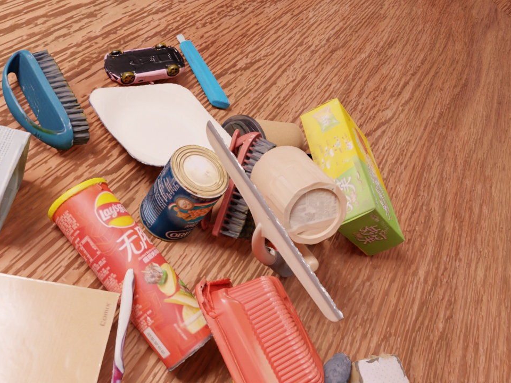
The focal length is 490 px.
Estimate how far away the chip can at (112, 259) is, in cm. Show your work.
Edges: (70, 188), (197, 350)
Actual size across the line of sight ≈ 22.3 cm
Size in pixels = √((197 − 70)² + (350 − 188)²) = 206 px
Distance = focal length × actual size / size in pixels = 490 × 22.3 / 206 = 53.0 cm
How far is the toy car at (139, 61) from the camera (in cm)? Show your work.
Edges: (105, 70), (184, 58)
Actual size across the line of sight ≈ 12.0 cm
Size in pixels = √((184 − 105)² + (70 − 58)²) = 80 px
Distance = focal length × actual size / size in pixels = 490 × 12.0 / 80 = 73.5 cm
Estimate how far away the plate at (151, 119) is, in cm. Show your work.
Edges: (89, 96), (230, 143)
Actual size across the line of sight ≈ 20.3 cm
Size in pixels = √((230 − 89)² + (143 − 96)²) = 149 px
Distance = focal length × actual size / size in pixels = 490 × 20.3 / 149 = 66.8 cm
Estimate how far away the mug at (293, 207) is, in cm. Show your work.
Edges: (279, 145), (278, 273)
Actual size across the line of sight ≈ 15.2 cm
Size in pixels = √((279 − 278)² + (273 − 145)²) = 128 px
Distance = focal length × actual size / size in pixels = 490 × 15.2 / 128 = 58.2 cm
